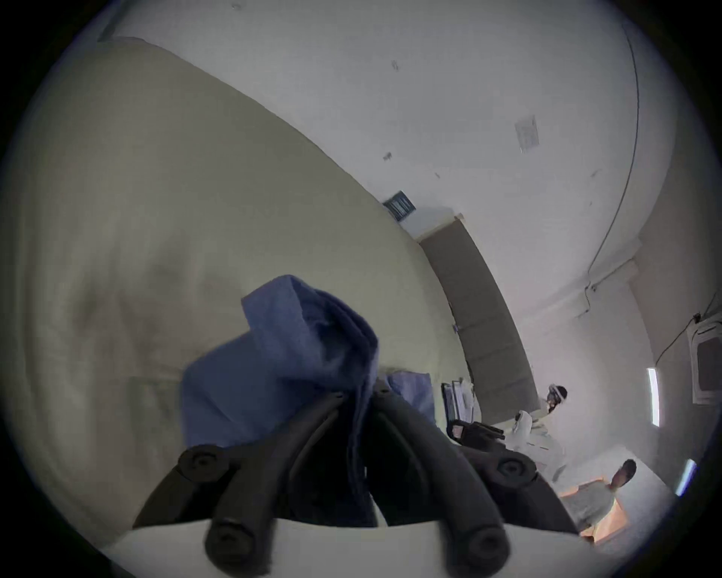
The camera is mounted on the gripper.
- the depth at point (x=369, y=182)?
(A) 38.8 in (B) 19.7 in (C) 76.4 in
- (A) 38.8 in
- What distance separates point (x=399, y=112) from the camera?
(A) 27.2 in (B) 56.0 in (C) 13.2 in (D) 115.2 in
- (A) 27.2 in
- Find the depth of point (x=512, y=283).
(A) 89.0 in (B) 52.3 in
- (A) 89.0 in
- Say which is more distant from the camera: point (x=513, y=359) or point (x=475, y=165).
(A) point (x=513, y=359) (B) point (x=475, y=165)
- (B) point (x=475, y=165)
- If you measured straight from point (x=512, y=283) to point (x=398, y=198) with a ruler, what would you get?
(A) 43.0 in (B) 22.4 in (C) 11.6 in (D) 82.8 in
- (D) 82.8 in
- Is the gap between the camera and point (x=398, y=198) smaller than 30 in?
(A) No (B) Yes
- (A) No
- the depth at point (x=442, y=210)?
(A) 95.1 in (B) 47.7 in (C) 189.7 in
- (B) 47.7 in
